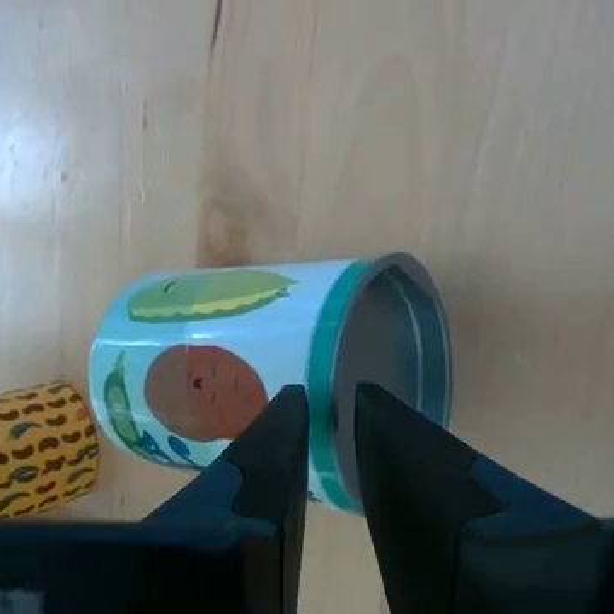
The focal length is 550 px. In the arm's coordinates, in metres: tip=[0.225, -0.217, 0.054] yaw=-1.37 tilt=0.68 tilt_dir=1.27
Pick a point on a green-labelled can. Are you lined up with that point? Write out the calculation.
Green-labelled can: at (234, 384)
Where the gripper would land if it went straight down: (323, 409)
Gap right in the image ≈ -0.023 m
Gap up in the image ≈ 0.003 m
Image right, in the arm's axes = (cos(yaw), sin(yaw)) = (cos(-1.37), sin(-1.37)) = (0.199, -0.980)
Image up, in the arm's axes = (-sin(yaw), cos(yaw)) = (0.980, 0.199)
Move = gap right × image right + gap up × image up = -0.023 × (0.199, -0.980) + 0.003 × (0.980, 0.199) = (-0.002, 0.023) m
Target = tip + move = (0.225, -0.217) + (-0.002, 0.023) = (0.223, -0.194) m
Distance to move = √((-0.002)² + 0.023²) = 0.023 m
Lined up (within 0.02 m)? 0.023 ≥ 0.02, so no
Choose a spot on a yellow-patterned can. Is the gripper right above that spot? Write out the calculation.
Yellow-patterned can: at (14, 452)
Where the gripper would land if it went straight down: (323, 409)
Gap right in the image ≈ -0.177 m
Gap up in the image ≈ -0.047 m
Image right, in the arm's axes = (cos(yaw), sin(yaw)) = (cos(-1.37), sin(-1.37)) = (0.199, -0.980)
Image up, in the arm's axes = (-sin(yaw), cos(yaw)) = (0.980, 0.199)
Move = gap right × image right + gap up × image up = -0.177 × (0.199, -0.980) + (-0.047) × (0.980, 0.199) = (-0.081, 0.164) m
Target = tip + move = (0.225, -0.217) + (-0.081, 0.164) = (0.144, -0.053) m
Distance to move = √((-0.081)² + 0.164²) = 0.183 m
Lined up (within 0.02 m)? 0.183 ≥ 0.02, so no
